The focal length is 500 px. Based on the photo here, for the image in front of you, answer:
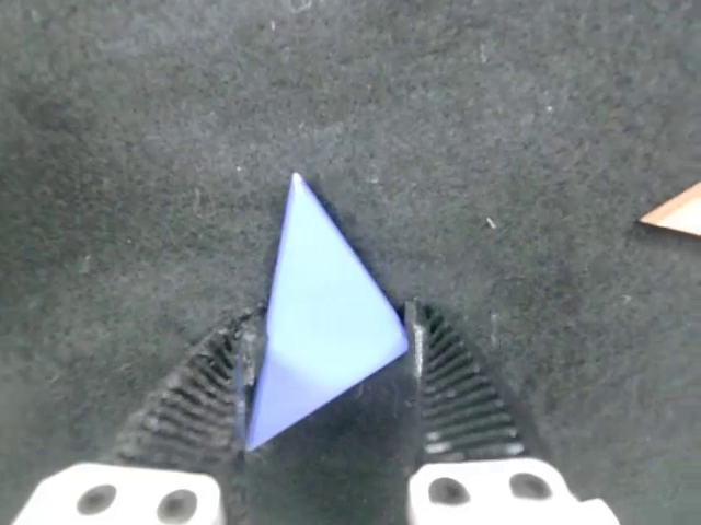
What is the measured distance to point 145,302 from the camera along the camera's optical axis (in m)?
0.116

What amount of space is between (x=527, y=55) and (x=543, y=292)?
58mm

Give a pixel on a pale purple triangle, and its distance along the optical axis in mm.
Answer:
[318,283], 109 mm

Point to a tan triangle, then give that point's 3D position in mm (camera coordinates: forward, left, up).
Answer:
(677, 211), at (123, -82, 11)

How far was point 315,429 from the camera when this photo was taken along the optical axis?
13.1cm

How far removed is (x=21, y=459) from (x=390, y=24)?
136mm

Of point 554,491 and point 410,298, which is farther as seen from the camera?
point 410,298

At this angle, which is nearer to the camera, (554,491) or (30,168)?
(554,491)

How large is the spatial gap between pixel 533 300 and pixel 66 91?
0.118m

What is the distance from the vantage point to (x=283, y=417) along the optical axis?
116mm

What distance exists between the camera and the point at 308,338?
0.111 meters

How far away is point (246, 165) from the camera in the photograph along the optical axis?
0.111 m

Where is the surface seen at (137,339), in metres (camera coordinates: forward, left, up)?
(0.118, 0.049, -0.020)

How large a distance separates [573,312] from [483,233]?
0.034 metres

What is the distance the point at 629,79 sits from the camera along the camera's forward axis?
116 millimetres

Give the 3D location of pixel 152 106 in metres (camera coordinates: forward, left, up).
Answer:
(0.106, 0.040, 0.032)

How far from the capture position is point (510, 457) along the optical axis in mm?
82

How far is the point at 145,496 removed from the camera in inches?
2.82

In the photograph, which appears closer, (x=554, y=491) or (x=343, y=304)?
(x=554, y=491)
